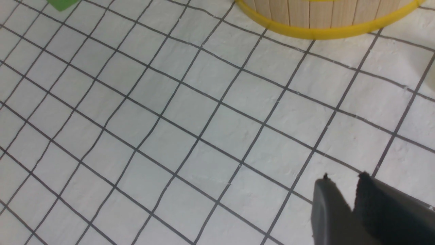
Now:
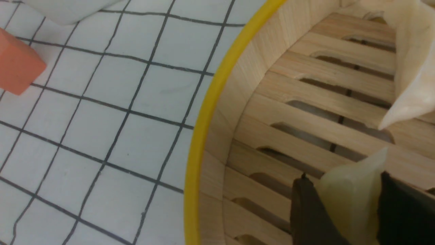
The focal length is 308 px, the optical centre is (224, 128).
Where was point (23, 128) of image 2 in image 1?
out of view
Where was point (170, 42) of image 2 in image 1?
out of view
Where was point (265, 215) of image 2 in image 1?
out of view
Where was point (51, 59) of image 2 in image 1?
out of view
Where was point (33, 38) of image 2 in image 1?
out of view
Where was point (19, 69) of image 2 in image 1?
out of view
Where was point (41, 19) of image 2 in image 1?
out of view
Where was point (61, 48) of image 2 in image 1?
out of view
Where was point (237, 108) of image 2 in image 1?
out of view
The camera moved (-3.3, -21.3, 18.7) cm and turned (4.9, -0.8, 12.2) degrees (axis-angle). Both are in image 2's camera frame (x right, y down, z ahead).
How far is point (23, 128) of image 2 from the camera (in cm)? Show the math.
Same point in image 1: out of view, so can't triangulate
Depth by eye ≈ 27.6 cm
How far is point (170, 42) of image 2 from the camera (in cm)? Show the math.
Same point in image 1: out of view, so can't triangulate
Depth by eye ≈ 25.0 cm
